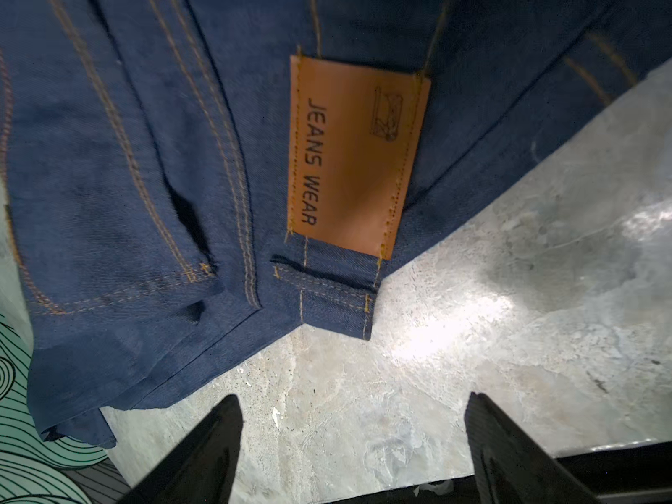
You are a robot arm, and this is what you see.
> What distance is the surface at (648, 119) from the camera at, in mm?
Approx. 84 mm.
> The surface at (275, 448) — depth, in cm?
Approx. 25.2 cm.
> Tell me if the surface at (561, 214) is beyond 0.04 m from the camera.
Yes.
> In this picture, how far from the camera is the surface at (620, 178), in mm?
Approx. 91 mm.
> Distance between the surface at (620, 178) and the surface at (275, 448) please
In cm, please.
Approx. 28.5 cm.
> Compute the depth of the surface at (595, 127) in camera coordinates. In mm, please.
Approx. 90 mm.
